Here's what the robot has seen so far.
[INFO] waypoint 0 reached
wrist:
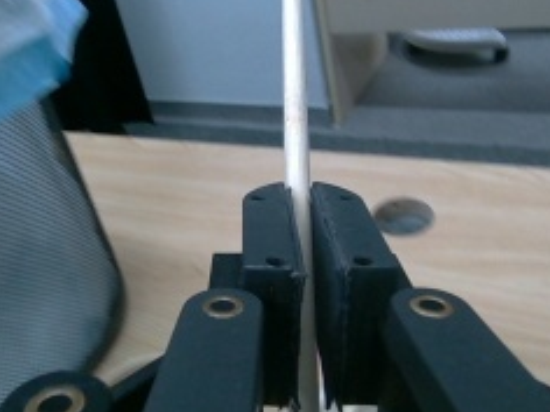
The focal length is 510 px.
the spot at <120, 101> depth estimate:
1.71 meters
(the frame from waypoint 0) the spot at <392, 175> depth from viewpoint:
0.47 meters
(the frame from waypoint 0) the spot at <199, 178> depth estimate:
0.54 meters
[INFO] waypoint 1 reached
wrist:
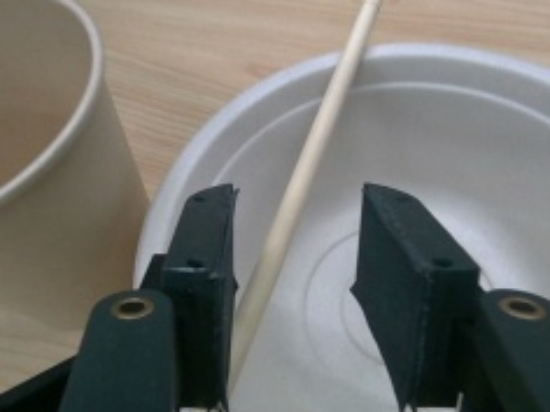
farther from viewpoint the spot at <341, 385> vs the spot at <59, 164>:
the spot at <341, 385>
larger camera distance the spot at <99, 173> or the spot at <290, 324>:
the spot at <290, 324>
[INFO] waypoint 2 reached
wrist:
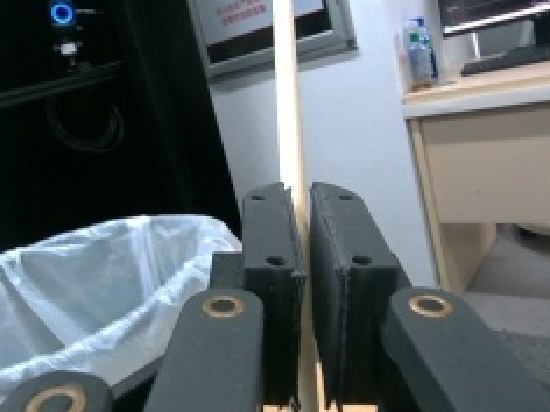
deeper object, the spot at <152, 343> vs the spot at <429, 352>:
the spot at <152, 343>
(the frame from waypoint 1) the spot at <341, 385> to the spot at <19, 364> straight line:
0.10 meters
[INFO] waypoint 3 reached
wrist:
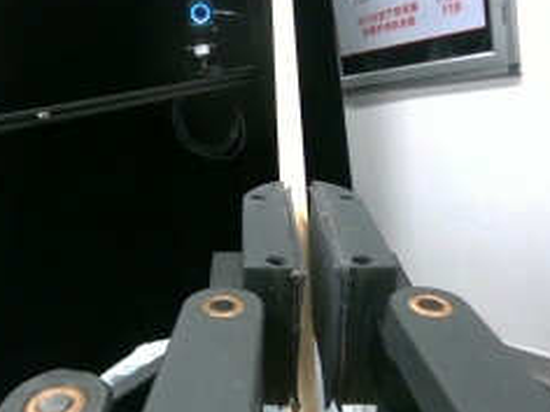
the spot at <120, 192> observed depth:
1.33 meters
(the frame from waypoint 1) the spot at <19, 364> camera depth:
0.16 meters
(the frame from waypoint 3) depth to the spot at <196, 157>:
1.48 meters
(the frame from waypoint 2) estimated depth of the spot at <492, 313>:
1.64 meters
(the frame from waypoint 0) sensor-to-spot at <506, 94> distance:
1.67 meters
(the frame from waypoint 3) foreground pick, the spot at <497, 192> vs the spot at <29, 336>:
the spot at <29, 336>
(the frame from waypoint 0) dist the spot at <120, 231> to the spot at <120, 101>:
1.33 meters
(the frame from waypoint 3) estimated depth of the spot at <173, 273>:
1.46 meters
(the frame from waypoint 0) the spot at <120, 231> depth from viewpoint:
0.49 meters
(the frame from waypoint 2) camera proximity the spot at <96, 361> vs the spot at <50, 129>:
the spot at <96, 361>
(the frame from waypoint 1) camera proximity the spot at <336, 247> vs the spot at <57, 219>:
the spot at <57, 219>
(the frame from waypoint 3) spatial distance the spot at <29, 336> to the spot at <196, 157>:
0.65 meters
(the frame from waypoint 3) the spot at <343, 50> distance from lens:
1.65 meters
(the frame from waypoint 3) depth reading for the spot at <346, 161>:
1.50 meters
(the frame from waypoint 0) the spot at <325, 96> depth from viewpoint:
1.70 meters
